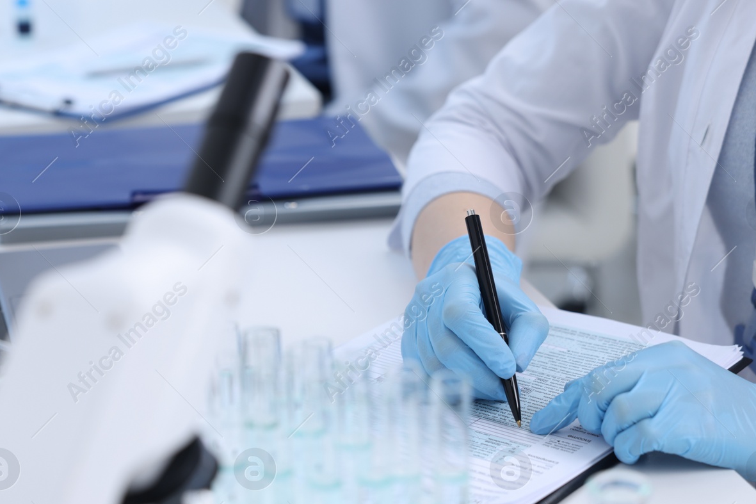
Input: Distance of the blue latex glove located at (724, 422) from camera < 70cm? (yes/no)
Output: no
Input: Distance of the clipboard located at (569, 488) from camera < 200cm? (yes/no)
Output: yes
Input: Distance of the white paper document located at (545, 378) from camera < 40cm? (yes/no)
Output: no
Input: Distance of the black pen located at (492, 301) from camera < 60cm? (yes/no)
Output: no
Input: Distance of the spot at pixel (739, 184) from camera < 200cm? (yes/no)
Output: yes
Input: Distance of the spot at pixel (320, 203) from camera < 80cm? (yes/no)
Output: no
